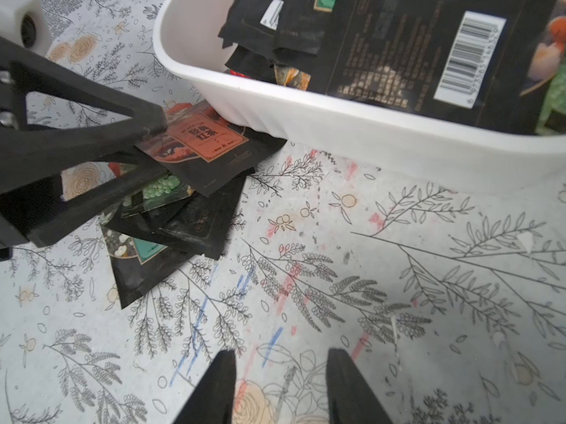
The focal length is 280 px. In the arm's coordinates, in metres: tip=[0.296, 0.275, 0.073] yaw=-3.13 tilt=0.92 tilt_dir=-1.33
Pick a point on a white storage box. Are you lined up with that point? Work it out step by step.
White storage box: at (359, 132)
Spot straight below the gripper: (312, 357)
Offset right in the image ≈ 0.035 m
Offset up in the image ≈ 0.089 m
Image right, in the arm's axes = (cos(yaw), sin(yaw)) = (cos(-3.13), sin(-3.13)) = (-1.000, -0.012)
Image up, in the arm's axes = (-sin(yaw), cos(yaw)) = (0.012, -1.000)
Move = offset right × image right + offset up × image up = 0.035 × (-1.000, -0.012) + 0.089 × (0.012, -1.000) = (-0.034, -0.089) m
New position = tip + move = (0.296, 0.275) + (-0.034, -0.089) = (0.262, 0.186) m
Distance to move = √((-0.034)² + (-0.089)²) = 0.095 m
Lined up (within 0.02 m)? 0.095 ≥ 0.02, so no
